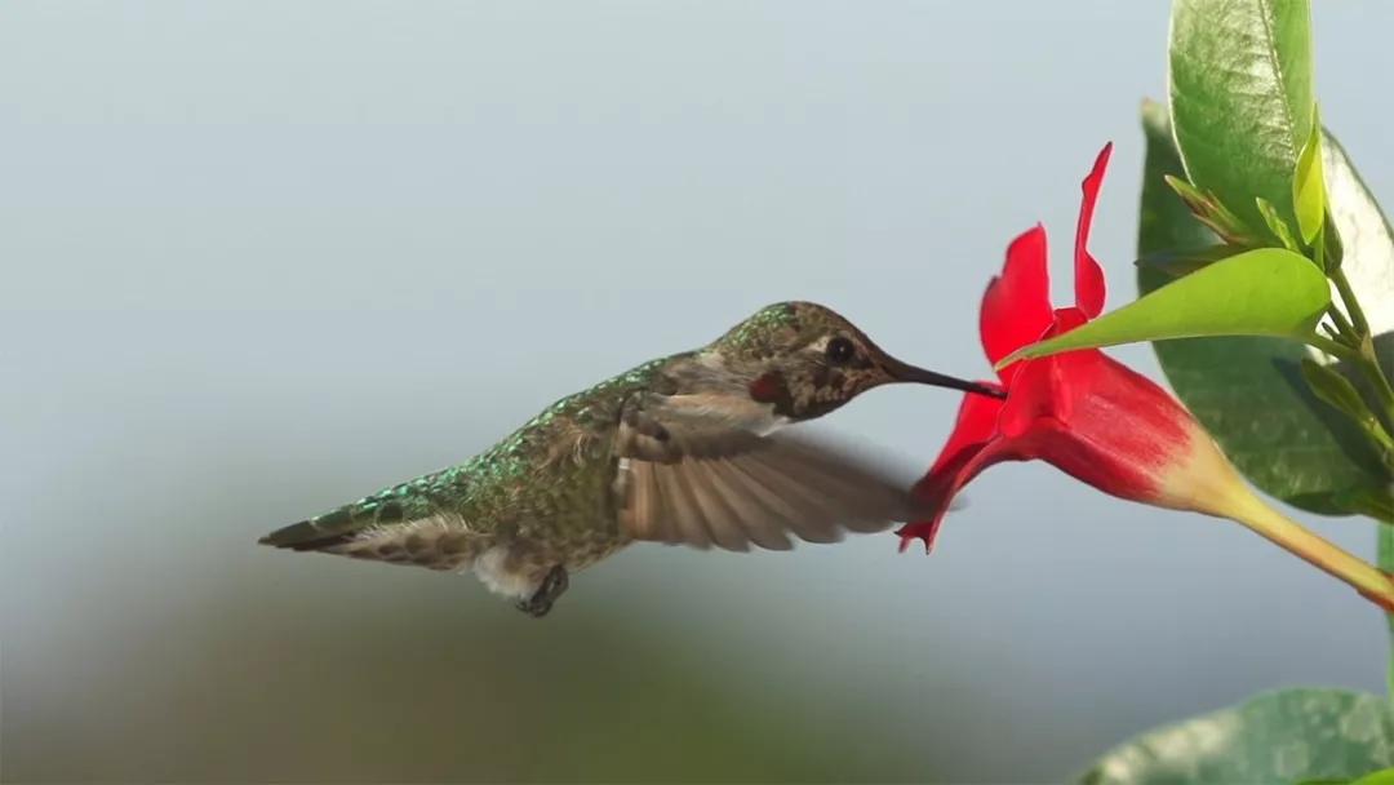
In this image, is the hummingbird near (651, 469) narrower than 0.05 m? Yes
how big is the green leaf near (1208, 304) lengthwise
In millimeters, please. About 39 mm, I think.
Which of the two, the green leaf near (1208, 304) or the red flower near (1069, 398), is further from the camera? Farther: the red flower
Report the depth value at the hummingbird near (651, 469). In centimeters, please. Roughly 31.2 cm.
